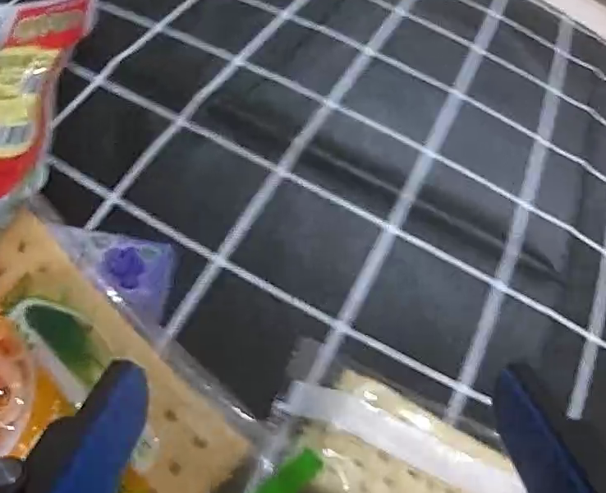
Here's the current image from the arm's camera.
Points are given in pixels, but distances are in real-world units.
A straight line from the spot at column 194, row 141 to the spot at column 406, row 140 would be 9cm long.
Measured point to point, the spot at column 2, row 272 and the spot at column 560, row 413 are 15cm apart.
The segment joining the spot at column 414, row 470 and the spot at column 254, row 17 has a length of 23cm.
The depth of the spot at column 254, row 17 is 25cm.
The spot at column 54, row 150 is at a depth of 19cm.
